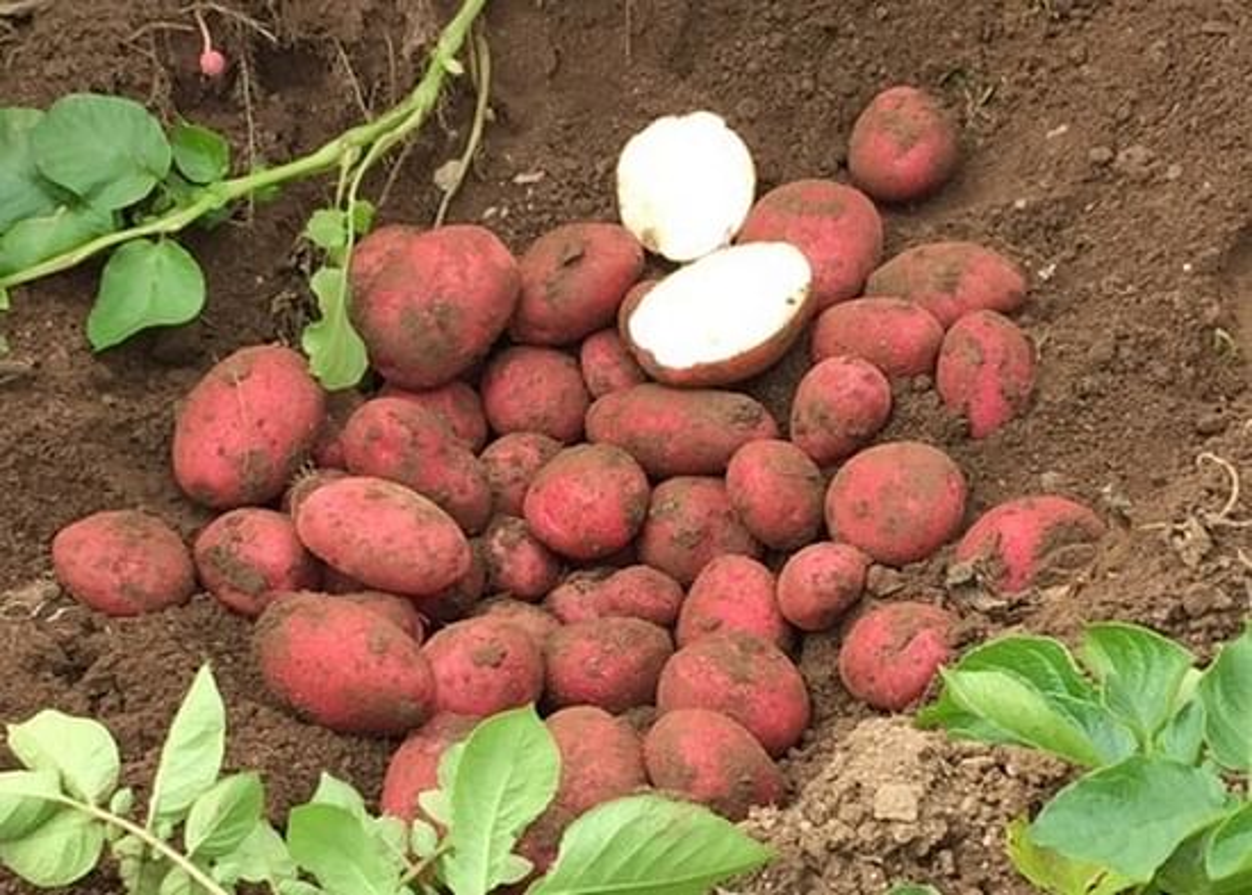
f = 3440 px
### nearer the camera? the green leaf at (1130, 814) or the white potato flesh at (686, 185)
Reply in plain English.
From the camera's viewpoint, the closer of the green leaf at (1130, 814) and the white potato flesh at (686, 185) is the green leaf.

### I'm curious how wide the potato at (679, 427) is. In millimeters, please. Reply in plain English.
Measured across, the potato at (679, 427) comes to 45 millimeters.

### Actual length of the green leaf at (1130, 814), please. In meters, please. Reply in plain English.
A ruler laid along the green leaf at (1130, 814) would read about 0.079 meters.

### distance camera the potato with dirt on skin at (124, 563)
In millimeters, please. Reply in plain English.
The potato with dirt on skin at (124, 563) sits 1747 millimeters from the camera.

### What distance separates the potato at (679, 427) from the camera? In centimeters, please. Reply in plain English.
Along the camera's viewing axis, the potato at (679, 427) is 182.8 centimeters out.

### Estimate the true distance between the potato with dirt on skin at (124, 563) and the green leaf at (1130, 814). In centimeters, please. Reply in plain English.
Taking depth into account, the potato with dirt on skin at (124, 563) and the green leaf at (1130, 814) are 59.6 centimeters apart.

